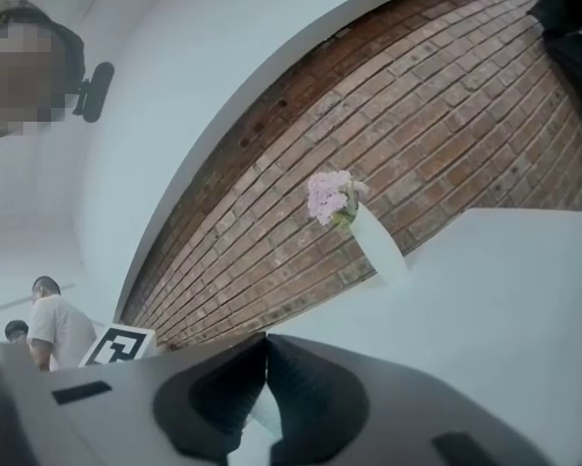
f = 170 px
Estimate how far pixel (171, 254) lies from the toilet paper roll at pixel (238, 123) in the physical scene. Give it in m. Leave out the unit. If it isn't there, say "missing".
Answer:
missing
In three-dimensional space, how far apart are pixel (361, 124) and pixel (225, 311) in m? Leave out the unit.
Answer:
0.883
Which is closer: pixel (358, 272), pixel (171, 327)?
Answer:
pixel (358, 272)
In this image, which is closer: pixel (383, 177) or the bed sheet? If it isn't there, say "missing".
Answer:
missing
